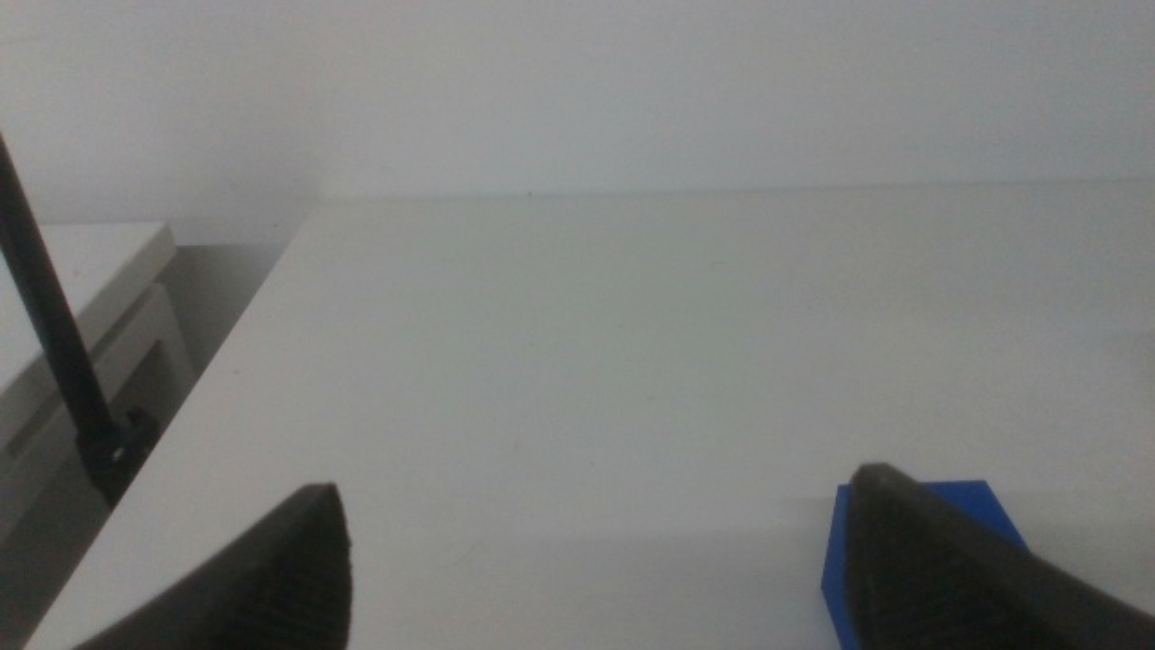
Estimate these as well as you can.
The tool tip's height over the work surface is 0.16 metres.
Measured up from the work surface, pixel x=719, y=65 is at 0.10 metres.
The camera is 0.25 metres above the work surface.
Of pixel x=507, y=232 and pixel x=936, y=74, pixel x=507, y=232 is lower.
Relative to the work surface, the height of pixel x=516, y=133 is 0.05 metres.
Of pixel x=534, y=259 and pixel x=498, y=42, pixel x=534, y=259 is lower.
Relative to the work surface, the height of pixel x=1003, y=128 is 0.05 metres.
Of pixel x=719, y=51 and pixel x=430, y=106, pixel x=430, y=106 is lower.
